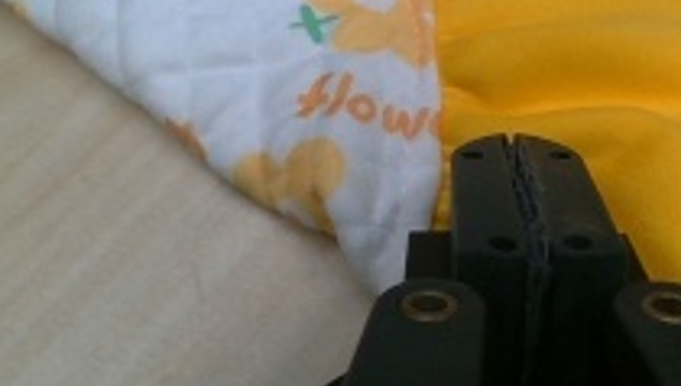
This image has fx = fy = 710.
[INFO] the point at <565, 355> or the point at <274, 228> in front: the point at <565, 355>
[INFO] camera-to-point at <643, 248> distance: 9.0 cm
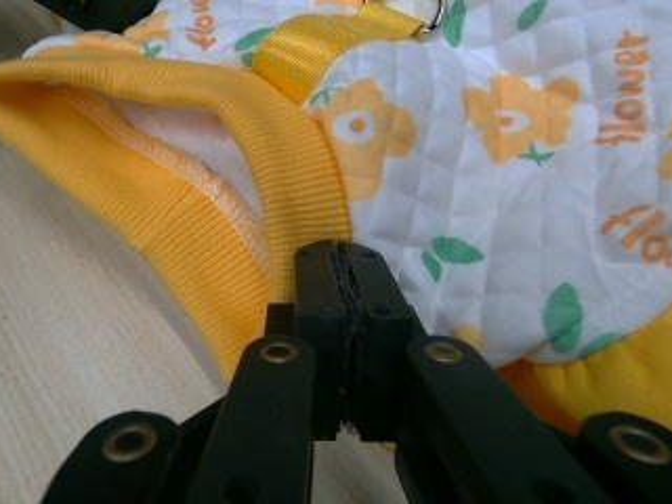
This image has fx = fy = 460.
[INFO] the point at <431, 410> or the point at <517, 282> in front: the point at <431, 410>
[INFO] camera-to-point at <332, 322> distance: 7.2 cm
